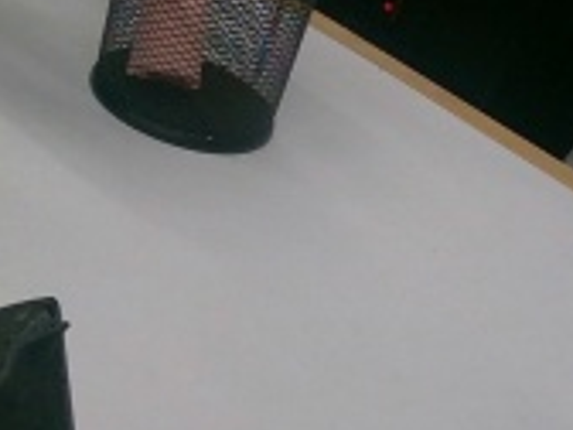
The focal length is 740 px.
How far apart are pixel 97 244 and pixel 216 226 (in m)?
0.047

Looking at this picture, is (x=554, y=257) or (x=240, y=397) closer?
(x=240, y=397)

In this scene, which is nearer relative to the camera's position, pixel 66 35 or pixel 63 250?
pixel 63 250

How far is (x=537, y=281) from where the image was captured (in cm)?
32.4

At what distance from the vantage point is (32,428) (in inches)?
3.06

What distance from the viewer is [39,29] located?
1.186ft

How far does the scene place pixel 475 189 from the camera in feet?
1.258

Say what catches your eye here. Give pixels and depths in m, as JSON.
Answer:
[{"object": "cup", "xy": [202, 15], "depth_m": 0.289}]

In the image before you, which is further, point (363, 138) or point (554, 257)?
point (363, 138)

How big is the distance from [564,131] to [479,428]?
1566mm

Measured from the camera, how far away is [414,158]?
390 mm

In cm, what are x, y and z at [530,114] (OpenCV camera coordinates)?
(56.5, -23.0, 170.2)

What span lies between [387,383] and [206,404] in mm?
63

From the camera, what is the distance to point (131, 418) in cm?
19.0

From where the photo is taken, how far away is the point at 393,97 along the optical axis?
45.3 cm

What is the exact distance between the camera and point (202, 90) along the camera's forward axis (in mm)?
306

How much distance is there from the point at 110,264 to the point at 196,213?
0.049 metres

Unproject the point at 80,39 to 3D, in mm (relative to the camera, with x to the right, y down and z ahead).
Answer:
(-97, -83, 369)
